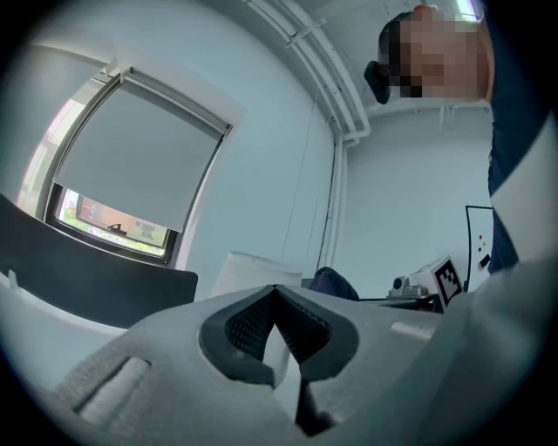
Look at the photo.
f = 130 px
[INFO] the surface at [349, 209] vs the surface at [195, 138] farther: surface at [349, 209]
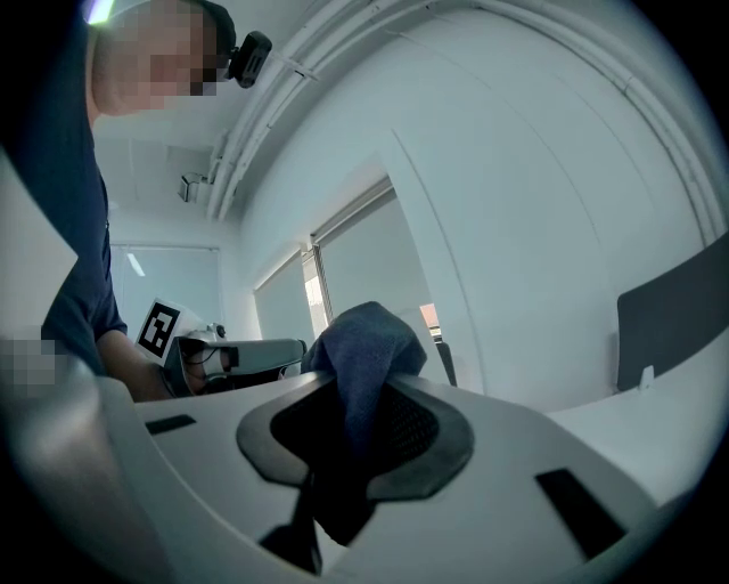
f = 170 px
[INFO] the surface at [391, 196] vs the surface at [415, 192] farther: surface at [391, 196]
